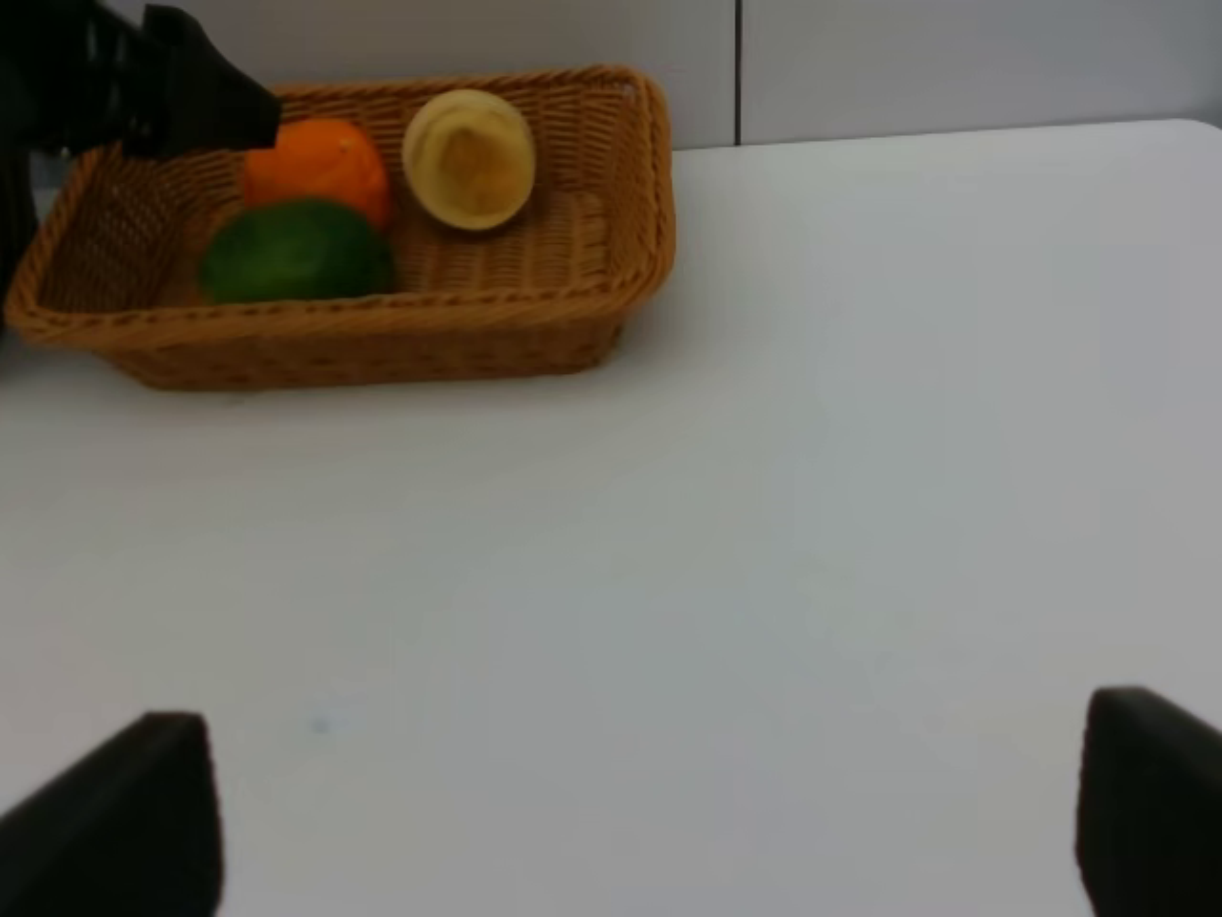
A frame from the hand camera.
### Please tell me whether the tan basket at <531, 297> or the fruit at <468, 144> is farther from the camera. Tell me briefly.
Probably the fruit.

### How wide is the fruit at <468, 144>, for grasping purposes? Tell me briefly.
Around 6.4 cm across.

